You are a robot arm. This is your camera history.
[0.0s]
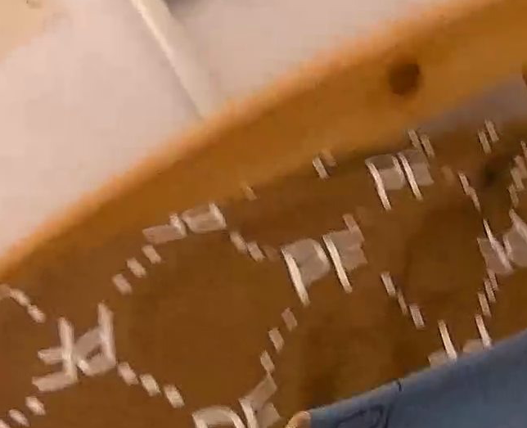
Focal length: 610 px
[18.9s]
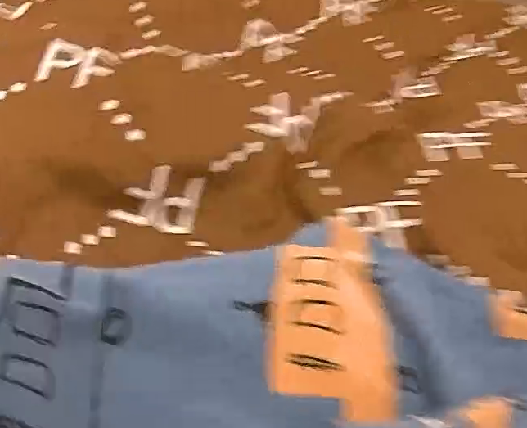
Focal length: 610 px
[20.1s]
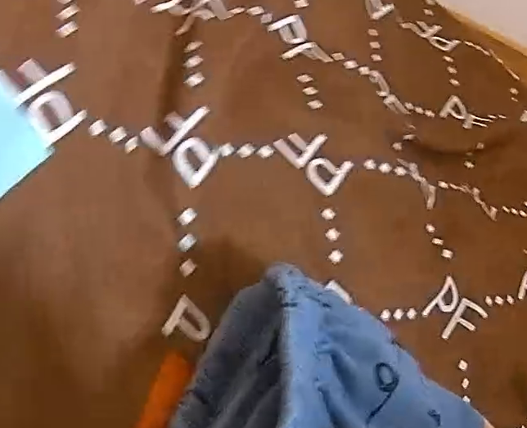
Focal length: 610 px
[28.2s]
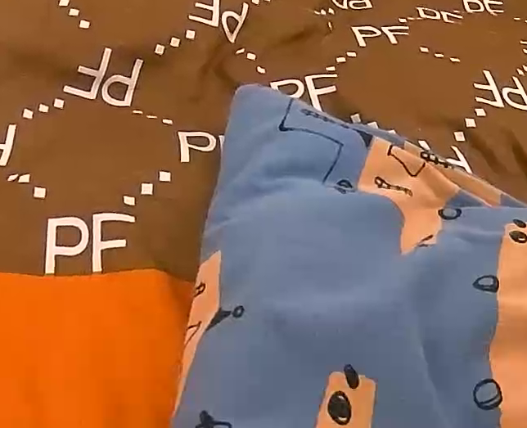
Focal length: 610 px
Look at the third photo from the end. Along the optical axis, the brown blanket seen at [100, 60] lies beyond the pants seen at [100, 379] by 9 centimetres.
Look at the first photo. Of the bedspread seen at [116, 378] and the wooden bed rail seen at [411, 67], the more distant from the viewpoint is the wooden bed rail.
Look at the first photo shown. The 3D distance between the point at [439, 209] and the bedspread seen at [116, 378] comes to 15 centimetres.
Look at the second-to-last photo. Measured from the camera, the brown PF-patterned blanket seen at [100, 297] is 18 centimetres away.
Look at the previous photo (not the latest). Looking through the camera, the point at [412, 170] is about 31 centimetres away.
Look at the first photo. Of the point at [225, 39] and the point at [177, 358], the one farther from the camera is the point at [225, 39].
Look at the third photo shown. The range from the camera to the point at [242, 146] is 25 centimetres.
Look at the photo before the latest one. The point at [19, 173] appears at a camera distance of 17 centimetres.
